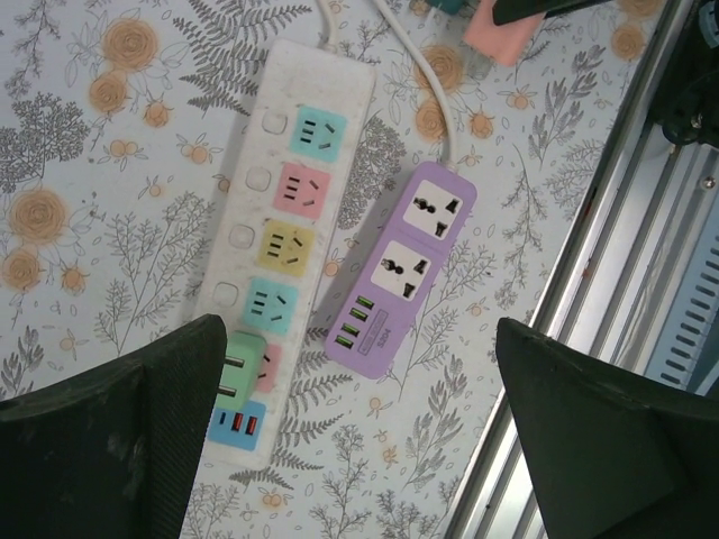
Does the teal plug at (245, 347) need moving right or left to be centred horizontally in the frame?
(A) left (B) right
B
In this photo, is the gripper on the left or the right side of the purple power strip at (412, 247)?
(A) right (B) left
B
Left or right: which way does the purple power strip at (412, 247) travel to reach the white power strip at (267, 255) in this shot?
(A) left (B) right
A
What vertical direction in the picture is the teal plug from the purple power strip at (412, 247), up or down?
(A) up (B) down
B
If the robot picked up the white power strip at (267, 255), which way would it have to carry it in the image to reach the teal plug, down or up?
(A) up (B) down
B
